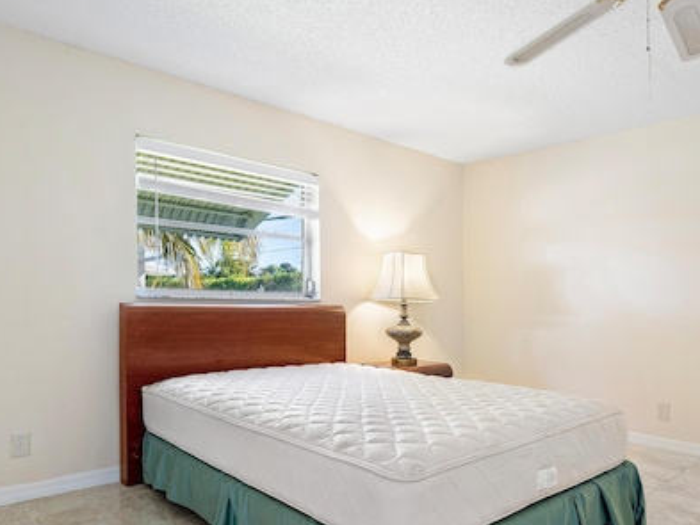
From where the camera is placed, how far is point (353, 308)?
13.9 ft

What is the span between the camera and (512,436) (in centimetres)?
180

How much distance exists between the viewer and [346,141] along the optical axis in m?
4.27

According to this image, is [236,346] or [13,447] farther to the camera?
[236,346]

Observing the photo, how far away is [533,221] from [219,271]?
8.67ft

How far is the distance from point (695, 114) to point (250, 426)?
3557 mm

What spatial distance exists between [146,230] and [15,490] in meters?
1.49

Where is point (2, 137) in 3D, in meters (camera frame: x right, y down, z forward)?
(-1.69, -0.61, 2.84)

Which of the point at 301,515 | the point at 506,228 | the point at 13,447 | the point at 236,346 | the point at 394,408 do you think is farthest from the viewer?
the point at 506,228

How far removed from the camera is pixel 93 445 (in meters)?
3.01

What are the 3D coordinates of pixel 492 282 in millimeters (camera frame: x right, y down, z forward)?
(1309, 182, 4896)

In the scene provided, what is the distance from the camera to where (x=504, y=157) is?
4.86 metres

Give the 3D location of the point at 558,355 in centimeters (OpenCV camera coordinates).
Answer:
(172, 76, 436)

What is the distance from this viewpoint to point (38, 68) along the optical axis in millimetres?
2954

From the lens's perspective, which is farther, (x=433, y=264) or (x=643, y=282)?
(x=433, y=264)

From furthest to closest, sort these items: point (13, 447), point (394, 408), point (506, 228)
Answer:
point (506, 228), point (13, 447), point (394, 408)

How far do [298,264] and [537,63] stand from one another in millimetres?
2076

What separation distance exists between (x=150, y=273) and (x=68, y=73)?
3.74ft

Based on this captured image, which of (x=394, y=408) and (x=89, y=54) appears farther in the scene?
(x=89, y=54)

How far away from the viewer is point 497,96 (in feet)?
11.4

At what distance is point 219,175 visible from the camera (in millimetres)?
3631

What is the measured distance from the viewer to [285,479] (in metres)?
1.86

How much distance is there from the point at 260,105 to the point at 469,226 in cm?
232
